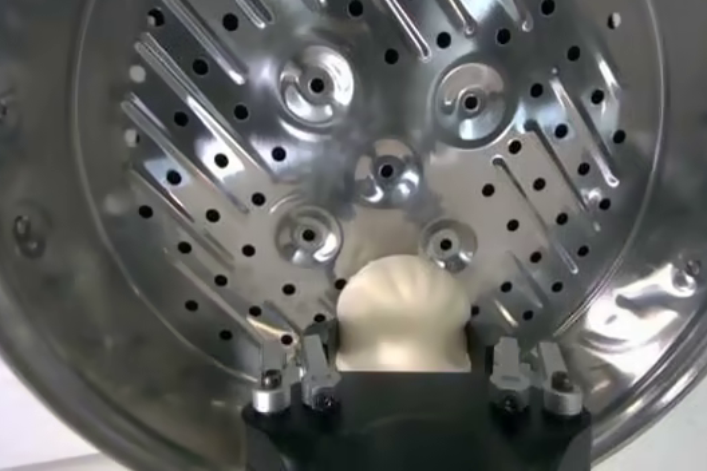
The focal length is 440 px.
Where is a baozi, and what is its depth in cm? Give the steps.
Location: (402, 309)
Opposite edges: (336, 313), (469, 313)
Span in pixels = 469 - 336 = 133 px
True span ≈ 6.9 cm
Depth = focal length × true span / span in pixels = 440 × 6.9 / 133 = 22.8 cm
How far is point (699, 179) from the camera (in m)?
0.202
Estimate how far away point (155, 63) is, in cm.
18.9
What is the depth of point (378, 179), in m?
0.218
